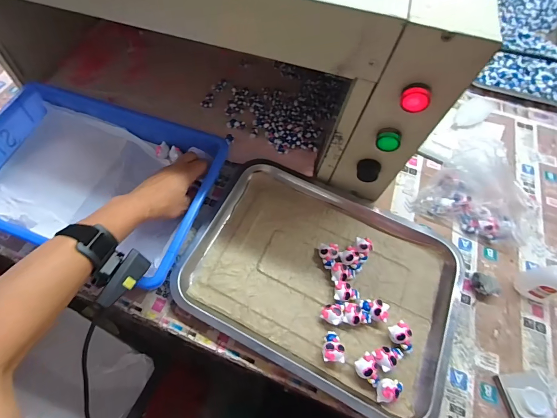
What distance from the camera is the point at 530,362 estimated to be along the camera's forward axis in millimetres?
452

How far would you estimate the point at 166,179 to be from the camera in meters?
0.41

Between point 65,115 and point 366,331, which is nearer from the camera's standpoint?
point 366,331

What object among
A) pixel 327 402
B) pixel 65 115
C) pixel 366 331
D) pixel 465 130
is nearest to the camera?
pixel 327 402

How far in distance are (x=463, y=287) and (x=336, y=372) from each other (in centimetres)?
21.9

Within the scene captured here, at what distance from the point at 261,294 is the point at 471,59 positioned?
1.138 feet

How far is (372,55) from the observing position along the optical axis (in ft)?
1.10

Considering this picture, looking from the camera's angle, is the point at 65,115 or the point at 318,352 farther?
the point at 65,115

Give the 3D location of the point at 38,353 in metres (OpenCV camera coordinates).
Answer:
(-0.420, 0.253, 0.526)

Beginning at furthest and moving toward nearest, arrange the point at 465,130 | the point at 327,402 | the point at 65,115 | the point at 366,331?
the point at 465,130 > the point at 65,115 > the point at 366,331 > the point at 327,402

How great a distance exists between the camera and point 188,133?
502 millimetres

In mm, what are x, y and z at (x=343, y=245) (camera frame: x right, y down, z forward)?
(92, 53, 495)

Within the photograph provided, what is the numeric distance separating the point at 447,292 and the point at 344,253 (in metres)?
0.14

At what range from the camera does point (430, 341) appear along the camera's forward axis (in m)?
0.44

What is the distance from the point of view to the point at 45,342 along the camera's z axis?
535 millimetres

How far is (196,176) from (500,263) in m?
0.46

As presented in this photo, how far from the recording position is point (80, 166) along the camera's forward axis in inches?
19.50

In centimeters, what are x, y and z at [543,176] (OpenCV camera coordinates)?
(43.2, -5.6, 59.2)

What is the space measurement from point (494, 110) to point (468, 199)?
0.24 meters

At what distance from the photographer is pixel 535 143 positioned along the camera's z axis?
62.9 centimetres

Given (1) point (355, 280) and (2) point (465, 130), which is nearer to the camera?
(1) point (355, 280)

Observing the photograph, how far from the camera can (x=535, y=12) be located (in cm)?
76.6

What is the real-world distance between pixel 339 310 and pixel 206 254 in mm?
192
